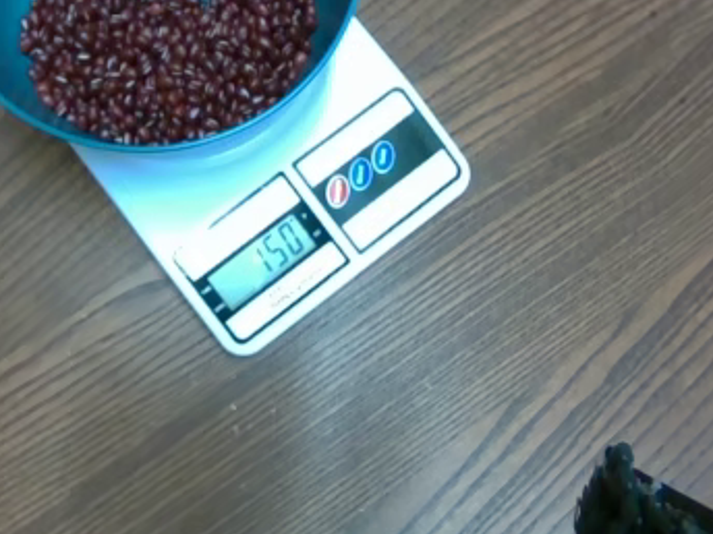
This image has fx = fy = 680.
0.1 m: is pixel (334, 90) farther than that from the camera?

yes

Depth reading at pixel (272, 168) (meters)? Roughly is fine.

That's 0.33 m.

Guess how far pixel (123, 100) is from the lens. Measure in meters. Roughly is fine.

That's 0.28 m.

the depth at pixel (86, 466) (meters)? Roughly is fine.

Pixel (86, 466) sits about 0.32 m away.

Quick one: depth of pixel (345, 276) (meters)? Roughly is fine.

Close to 0.33 m.

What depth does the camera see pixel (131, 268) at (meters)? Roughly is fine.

Somewhere near 0.33 m.

